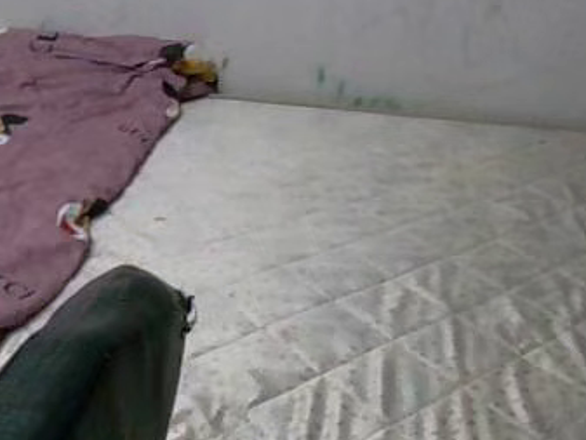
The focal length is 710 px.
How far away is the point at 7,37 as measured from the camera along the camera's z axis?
139.2cm

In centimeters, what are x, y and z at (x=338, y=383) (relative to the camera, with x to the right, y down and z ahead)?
(4.4, 15.9, 67.7)

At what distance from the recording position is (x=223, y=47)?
138.2cm

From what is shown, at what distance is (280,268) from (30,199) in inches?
13.55

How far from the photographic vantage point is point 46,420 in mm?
63

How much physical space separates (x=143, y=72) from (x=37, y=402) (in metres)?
1.326

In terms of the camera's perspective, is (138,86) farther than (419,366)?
Yes

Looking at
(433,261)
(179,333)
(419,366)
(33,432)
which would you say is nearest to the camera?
(33,432)

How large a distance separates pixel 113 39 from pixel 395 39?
1.726 ft

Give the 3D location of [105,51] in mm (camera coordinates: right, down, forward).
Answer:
(-339, -305, 1364)

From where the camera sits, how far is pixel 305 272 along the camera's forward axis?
854 millimetres

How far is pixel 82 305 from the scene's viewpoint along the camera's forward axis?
82 millimetres

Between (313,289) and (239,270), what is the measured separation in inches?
3.78

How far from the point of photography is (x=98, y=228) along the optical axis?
93.8 centimetres

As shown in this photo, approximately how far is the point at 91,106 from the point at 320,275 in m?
0.593

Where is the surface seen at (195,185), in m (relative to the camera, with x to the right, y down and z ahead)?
(-0.140, -0.049, 1.061)

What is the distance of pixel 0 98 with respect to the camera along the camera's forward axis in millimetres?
1234

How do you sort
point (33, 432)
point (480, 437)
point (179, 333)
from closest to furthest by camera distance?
point (33, 432)
point (179, 333)
point (480, 437)

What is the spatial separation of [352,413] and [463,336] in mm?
176

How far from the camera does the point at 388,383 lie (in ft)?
2.223

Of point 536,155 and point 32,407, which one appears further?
point 536,155

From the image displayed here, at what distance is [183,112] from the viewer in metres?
1.325

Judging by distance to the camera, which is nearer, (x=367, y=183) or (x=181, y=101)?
(x=367, y=183)
